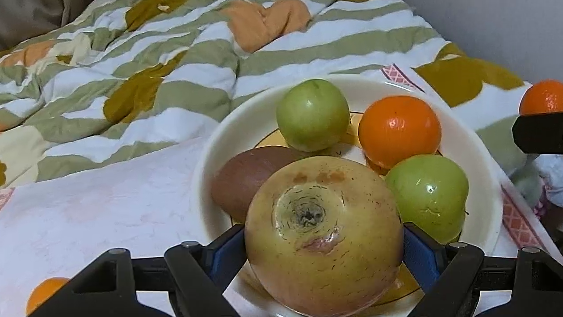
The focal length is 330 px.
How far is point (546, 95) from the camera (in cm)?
13.9
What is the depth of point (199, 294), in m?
0.07
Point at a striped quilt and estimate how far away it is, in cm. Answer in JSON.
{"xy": [141, 75], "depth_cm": 62.3}
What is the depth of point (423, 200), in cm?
18.2
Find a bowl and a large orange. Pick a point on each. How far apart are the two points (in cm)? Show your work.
Bowl: at (251, 125), depth ≈ 24.9 cm
Large orange: at (400, 127), depth ≈ 21.9 cm
Offset in the image plane ≈ 10.6 cm
Depth offset = 24.9 − 21.9 = 3.0 cm
Straight-line distance = √(offset in the image plane² + depth offset²) = √(10.6² + 3.0²) = 11.0 cm
